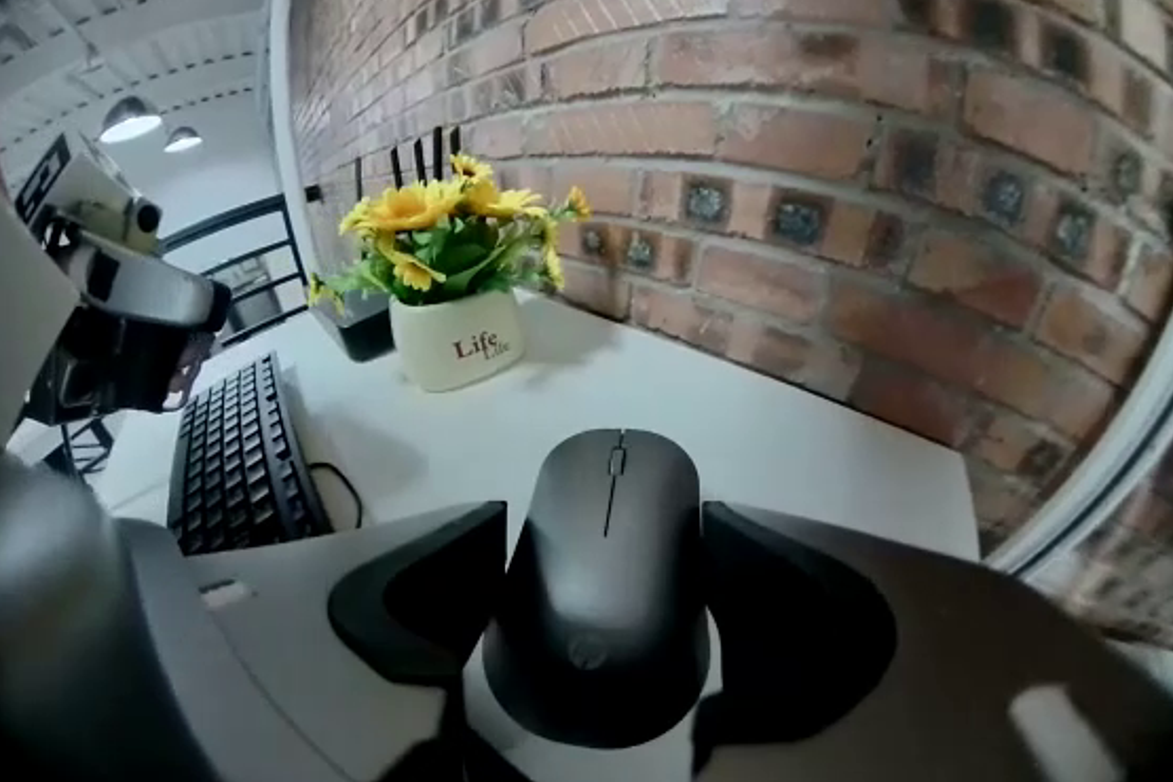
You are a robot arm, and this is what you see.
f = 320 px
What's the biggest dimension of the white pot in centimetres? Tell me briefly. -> 11.3 cm end to end.
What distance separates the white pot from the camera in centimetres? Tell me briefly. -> I'd estimate 25.0 cm.
